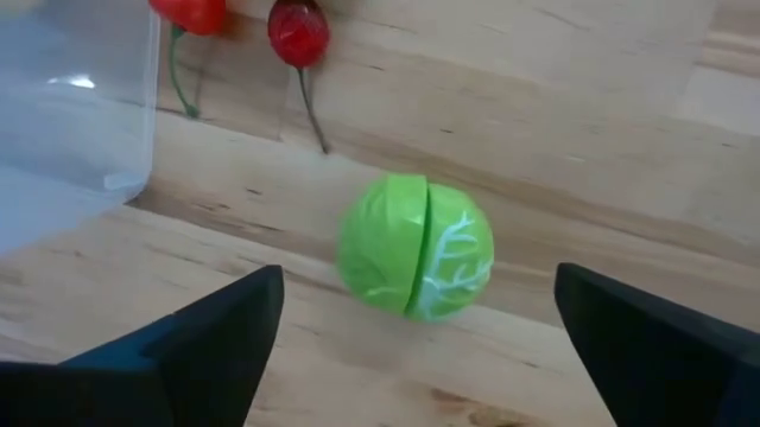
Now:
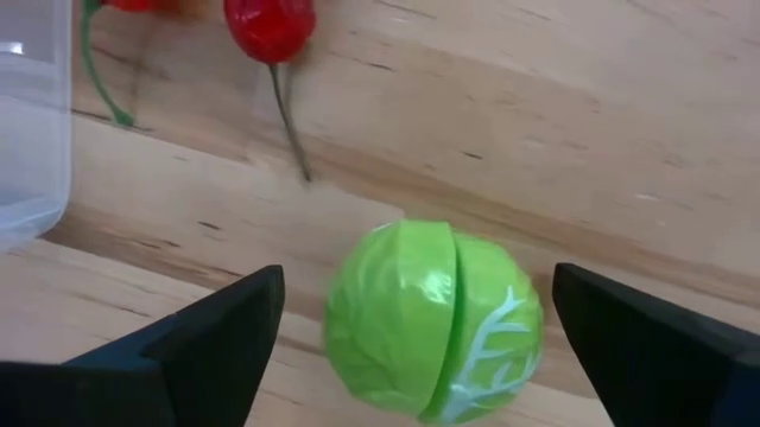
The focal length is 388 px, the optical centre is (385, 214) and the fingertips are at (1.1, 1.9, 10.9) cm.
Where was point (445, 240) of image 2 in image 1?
[421, 184]
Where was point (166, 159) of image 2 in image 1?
[222, 141]
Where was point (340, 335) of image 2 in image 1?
[347, 249]
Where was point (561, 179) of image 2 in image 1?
[512, 147]
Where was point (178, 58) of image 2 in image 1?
[233, 66]
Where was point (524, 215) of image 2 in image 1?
[487, 175]
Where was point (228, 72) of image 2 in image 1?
[268, 75]
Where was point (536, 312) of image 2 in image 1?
[483, 229]
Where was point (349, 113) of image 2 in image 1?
[355, 102]
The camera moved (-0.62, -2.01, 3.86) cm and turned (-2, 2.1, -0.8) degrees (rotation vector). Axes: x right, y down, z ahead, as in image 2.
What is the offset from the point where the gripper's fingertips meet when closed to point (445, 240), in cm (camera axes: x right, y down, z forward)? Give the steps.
In image 1: (421, 184)
Lens distortion: small
Without the rotation = (421, 184) rotated by (2, -2.1, 0.8) degrees = (407, 171)
Shift in y = 171 - 240 = -69 px
Pixels from centre = 171 - 214 = -43 px
Depth = (focal length · move down - pixels from centre · move ahead) / shift = (388 · (-2.01) - (-43) · 3.86) / (-69) = (-779.88 - (-165.98)) / (-69) = -613.9 / (-69) = 8.9 cm
Right of the camera = (x - centre x) · depth / focal length = (445 - 385) · 8.9 / 388 = 1.4 cm
Down from the camera = (y - centre y) · depth / focal length = (240 - 214) · 8.9 / 388 = 0.6 cm
Offset = (right, down, depth) - fingertips = (1.4, 0.6, 8.9) - (1.1, 1.9, 10.9) = (0.3, -1.3, -2.0) cm
Would closing now pinch that exact spot? no
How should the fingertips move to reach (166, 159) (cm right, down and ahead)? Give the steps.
In image 1: (222, 141)
Lens distortion: small
Without the rotation = (222, 141) rotated by (2, -2.1, 0.8) degrees = (205, 123)
Shift in x = 205 - 166 = 39 px
Pixels from centre = 205 - 385 = -180 px
Depth = (focal length · move right - pixels from centre · move ahead) / shift = (388 · (-0.62) - (-180) · 3.86) / 39 = (-240.56 - (-694.8)) / 39 = 454.24 / 39 = 11.6 cm
Right of the camera = (x - centre x) · depth / focal length = (166 - 385) · 11.6 / 388 = -6.5 cm
Down from the camera = (y - centre y) · depth / focal length = (159 - 214) · 11.6 / 388 = -1.6 cm
Offset = (right, down, depth) - fingertips = (-6.5, -1.6, 11.6) - (1.1, 1.9, 10.9) = (-7.6, -3.5, 0.7) cm
Would closing now pinch that exact spot? no
